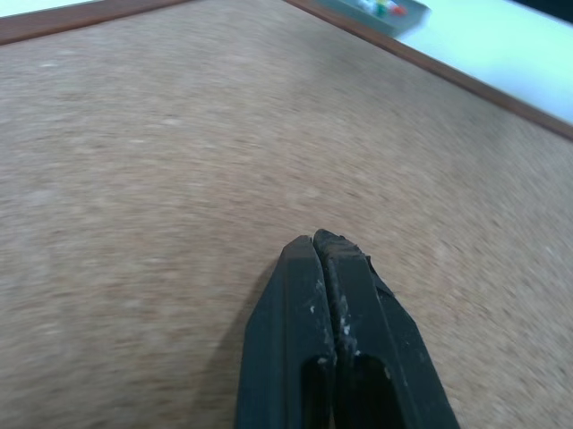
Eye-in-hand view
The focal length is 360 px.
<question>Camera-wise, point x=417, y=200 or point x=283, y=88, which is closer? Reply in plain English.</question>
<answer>The nearer one is point x=417, y=200.</answer>
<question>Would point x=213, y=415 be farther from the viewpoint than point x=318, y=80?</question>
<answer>no</answer>
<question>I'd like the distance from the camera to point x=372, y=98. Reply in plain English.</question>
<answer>Around 18.4 cm.</answer>
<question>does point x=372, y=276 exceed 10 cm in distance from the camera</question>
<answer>no</answer>
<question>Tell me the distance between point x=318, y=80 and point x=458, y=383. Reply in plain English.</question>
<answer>roughly 15.0 cm</answer>
